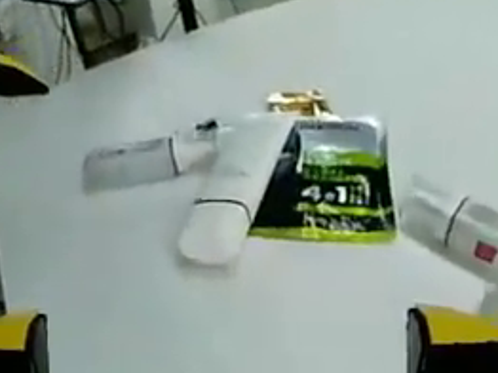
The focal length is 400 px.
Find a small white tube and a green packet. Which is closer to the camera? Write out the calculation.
Small white tube: pixel (225, 206), depth ≈ 27.2 cm
Green packet: pixel (331, 187), depth ≈ 30.7 cm
Comparison: 27.2 < 30.7
Closer to the camera: small white tube
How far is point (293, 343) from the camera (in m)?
0.207
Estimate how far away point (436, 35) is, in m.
0.548
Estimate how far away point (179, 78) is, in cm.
54.1
